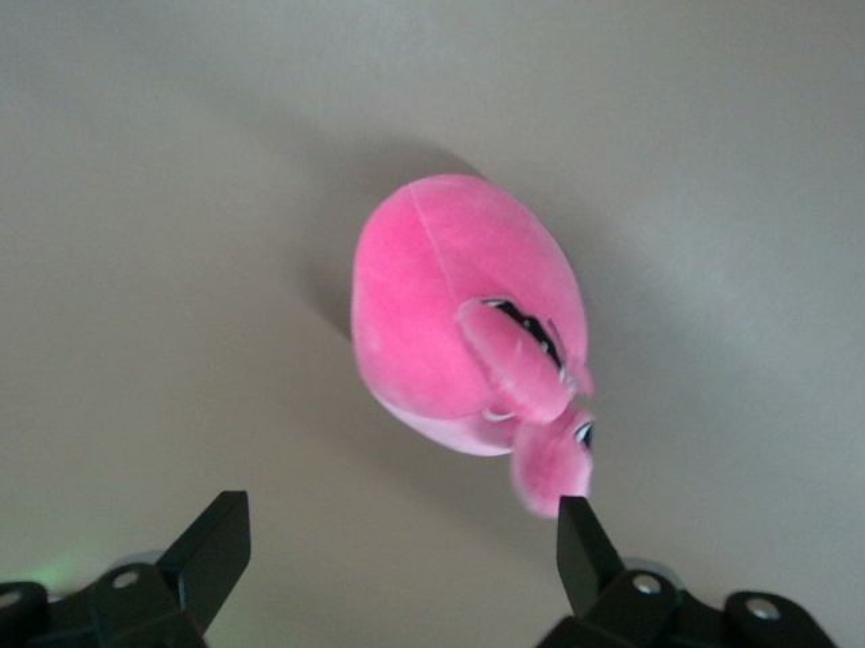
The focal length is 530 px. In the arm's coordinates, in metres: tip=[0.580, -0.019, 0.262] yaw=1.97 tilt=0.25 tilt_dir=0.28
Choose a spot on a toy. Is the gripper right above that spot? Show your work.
Toy: at (469, 334)
Going straight down, the gripper lands at: (422, 377)
Offset right in the image ~ 0.023 m
Offset up in the image ~ 0.037 m
Image right, in the arm's axes = (cos(yaw), sin(yaw)) = (cos(1.97), sin(1.97)) = (-0.389, 0.921)
Image up, in the arm's axes = (-sin(yaw), cos(yaw)) = (-0.921, -0.389)
Move = offset right * image right + offset up * image up = 0.023 * (-0.389, 0.921) + 0.037 * (-0.921, -0.389) = (-0.043, 0.007) m
Goal = tip + move = (0.580, -0.019) + (-0.043, 0.007) = (0.537, -0.012) m
Distance to move = sqrt((-0.043)**2 + 0.007**2) = 0.044 m
Lined up (within 0.02 m)? 0.044 >= 0.02, so no
